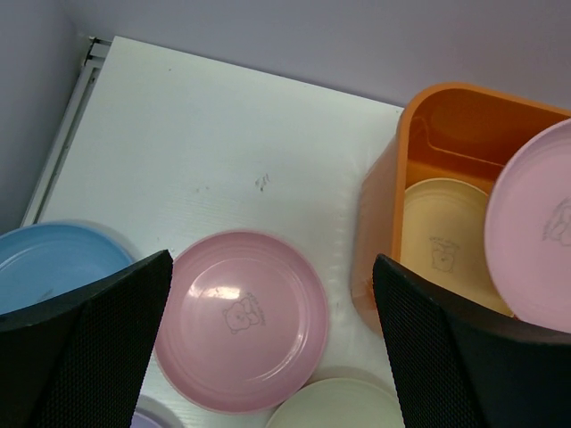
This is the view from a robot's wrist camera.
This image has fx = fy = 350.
**quick check: the blue plate at (53,263) left or right of the tool tip**
Left

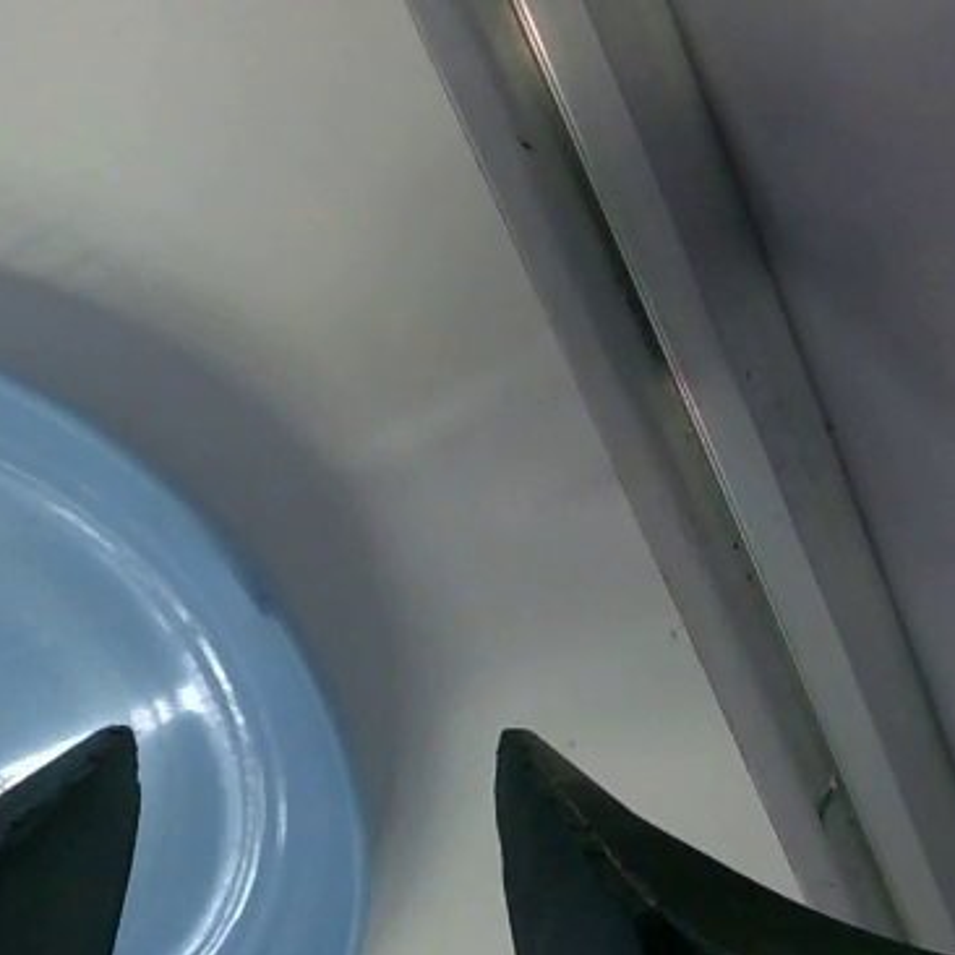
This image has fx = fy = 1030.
**quick check: the metal edge rail at (718,470) left or right of the tool tip**
Right

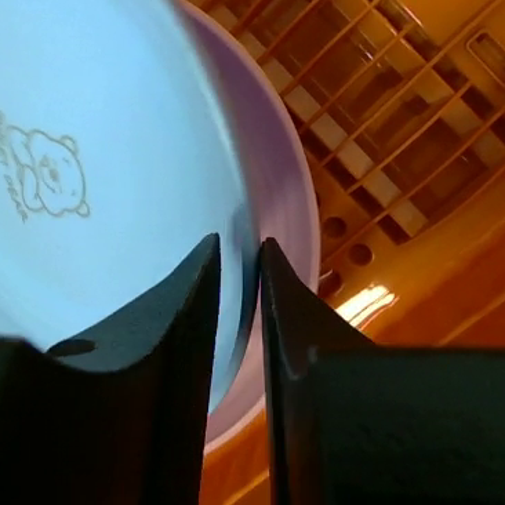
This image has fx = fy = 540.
**quick check: the pale blue plate at (13,120) left or right of the tool tip**
Left

